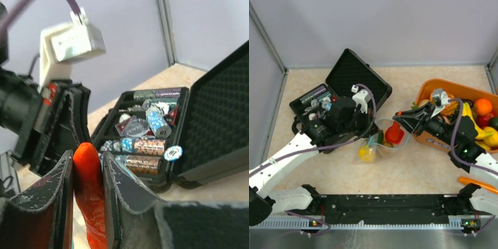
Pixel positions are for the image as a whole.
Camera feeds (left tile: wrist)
Quick one: depth of point 118,210? Report lengths in millimetres. A rough figure will do. Number only.

83

depth from camera for the orange-red carrot-shaped toy at 87,176
Report lengths in millimetres. A rough figure will do. Number only.

122

Is point 212,105 in excess of 400 mm from the lens?

Yes.

Guess how far point 120,176 is from the lens. Report lengths in millimetres. A rough figure will do. Number only.

102

Between point 124,234 and point 234,128, how much farther out is the latter? Report lengths in millimetres. A rough figure will do. Number only.

345

I want to know how far point 178,155 is from the camera. Report lengths in millimetres. A rough figure will do. Number only.

466

How far away does point 228,125 sit from the point where this was shot? Report lengths in millimetres. A rough figure will do. Number only.

438

Judging from the image, how far is the orange-red carrot-shaped toy at 87,176 from point 212,105? Report lengths in millimetres. A rough figure will do. Number only.

469

